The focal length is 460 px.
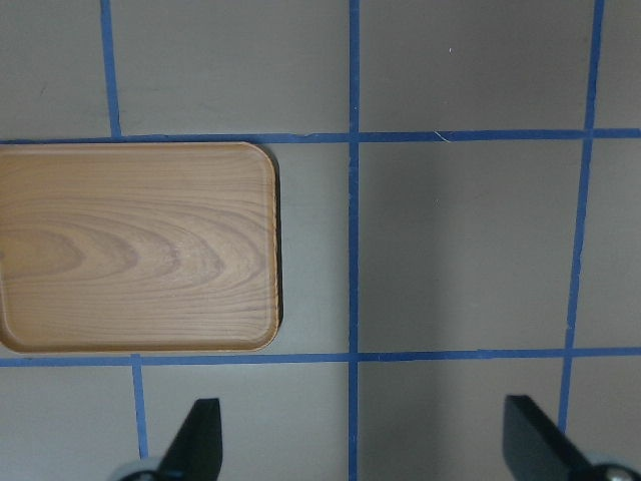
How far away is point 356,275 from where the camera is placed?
50.3 cm

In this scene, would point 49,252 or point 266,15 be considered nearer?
point 266,15

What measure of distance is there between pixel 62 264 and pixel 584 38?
58.7 cm

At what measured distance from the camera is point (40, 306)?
503 millimetres

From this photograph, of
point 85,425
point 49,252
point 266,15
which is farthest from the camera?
point 85,425

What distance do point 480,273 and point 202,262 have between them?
30.0 centimetres

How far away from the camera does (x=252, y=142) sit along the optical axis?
0.476 meters

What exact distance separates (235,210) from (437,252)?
219mm

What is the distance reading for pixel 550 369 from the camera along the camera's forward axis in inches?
20.69

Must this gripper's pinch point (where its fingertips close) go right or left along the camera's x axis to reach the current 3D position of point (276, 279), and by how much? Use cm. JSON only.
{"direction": "left", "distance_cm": 6.3}

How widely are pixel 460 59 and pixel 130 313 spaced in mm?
436

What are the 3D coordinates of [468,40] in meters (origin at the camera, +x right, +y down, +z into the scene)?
(0.142, -0.198, 0.460)

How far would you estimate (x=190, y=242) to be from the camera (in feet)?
1.616

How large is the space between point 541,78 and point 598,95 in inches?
2.46

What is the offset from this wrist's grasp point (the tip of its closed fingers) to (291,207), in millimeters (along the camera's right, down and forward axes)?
(-47, -92, 328)

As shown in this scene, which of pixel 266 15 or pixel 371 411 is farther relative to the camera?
pixel 371 411

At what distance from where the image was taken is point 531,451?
0.127 metres

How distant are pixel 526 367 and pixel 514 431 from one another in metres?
0.431

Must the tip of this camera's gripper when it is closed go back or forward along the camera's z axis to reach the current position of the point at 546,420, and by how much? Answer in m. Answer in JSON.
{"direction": "back", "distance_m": 0.032}

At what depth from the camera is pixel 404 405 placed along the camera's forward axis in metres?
0.531

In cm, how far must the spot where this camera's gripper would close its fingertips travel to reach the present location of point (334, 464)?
43.5

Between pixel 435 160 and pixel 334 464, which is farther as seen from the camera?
pixel 334 464

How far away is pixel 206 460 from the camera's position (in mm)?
130

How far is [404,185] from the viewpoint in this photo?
48.6cm

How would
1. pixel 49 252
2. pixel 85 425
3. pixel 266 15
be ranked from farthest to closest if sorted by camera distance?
1. pixel 85 425
2. pixel 49 252
3. pixel 266 15

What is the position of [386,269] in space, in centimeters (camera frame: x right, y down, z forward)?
(6.6, 3.2, 50.2)

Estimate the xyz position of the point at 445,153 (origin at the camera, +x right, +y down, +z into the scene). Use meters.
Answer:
(0.125, -0.089, 0.480)
